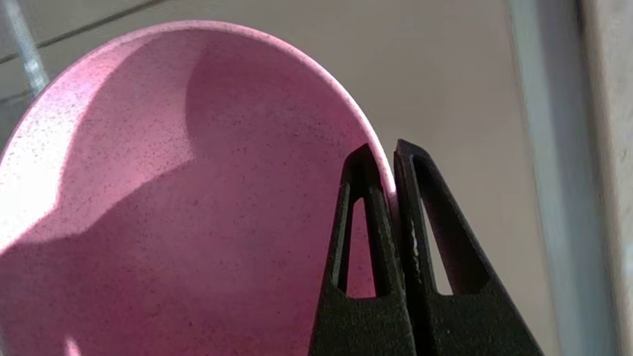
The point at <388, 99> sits 27 cm from the camera.
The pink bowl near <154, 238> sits 18 cm from the camera.
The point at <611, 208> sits 22 cm from the camera.
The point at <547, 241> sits 26 cm from the camera.
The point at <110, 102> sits 16 cm from the camera.
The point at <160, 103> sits 16 cm from the camera.
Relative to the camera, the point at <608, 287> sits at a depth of 24 cm.
